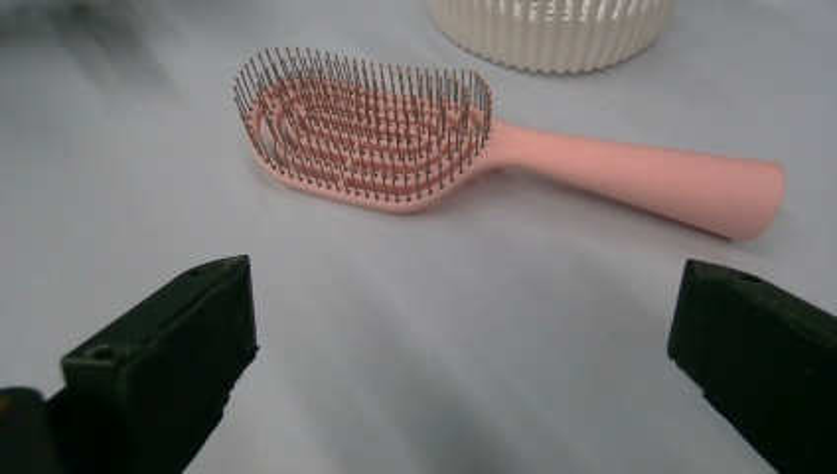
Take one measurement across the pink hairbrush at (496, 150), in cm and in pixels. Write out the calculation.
Actual size ≈ 23.0 cm
Endpoints: (242, 116), (782, 189)
Size in pixels = sqrt((782 - 242)^2 + (189 - 116)^2) = 545 px
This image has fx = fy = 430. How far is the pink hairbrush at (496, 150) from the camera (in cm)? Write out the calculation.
Distance from the camera = focal length * actual size / size in pixels = 430 * 23.0 / 545 = 18.1 cm
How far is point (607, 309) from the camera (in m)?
0.16
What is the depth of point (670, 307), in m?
0.15
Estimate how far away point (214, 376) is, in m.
0.07
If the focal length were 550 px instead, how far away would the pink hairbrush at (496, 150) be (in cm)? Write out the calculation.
Distance from the camera = focal length * actual size / size in pixels = 550 * 23.0 / 545 = 23.2 cm
